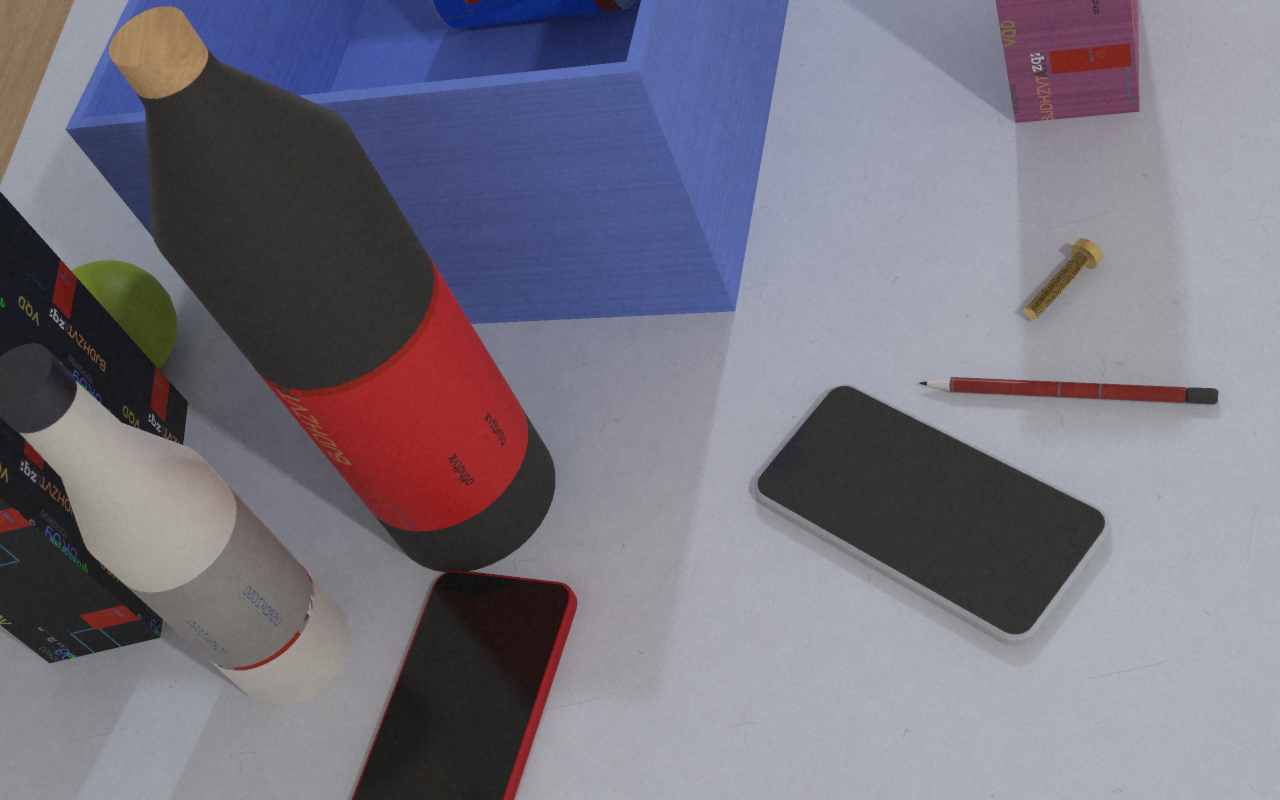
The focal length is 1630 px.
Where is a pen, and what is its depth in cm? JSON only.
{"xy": [1077, 390], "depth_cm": 74.0}
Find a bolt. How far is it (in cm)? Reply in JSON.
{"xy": [1065, 276], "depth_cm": 77.3}
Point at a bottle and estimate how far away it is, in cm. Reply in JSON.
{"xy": [333, 300], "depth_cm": 63.6}
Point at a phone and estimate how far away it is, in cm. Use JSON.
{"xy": [934, 513], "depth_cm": 72.3}
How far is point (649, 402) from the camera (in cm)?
81.7
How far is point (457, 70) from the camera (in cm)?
100.8
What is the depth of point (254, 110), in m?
0.598
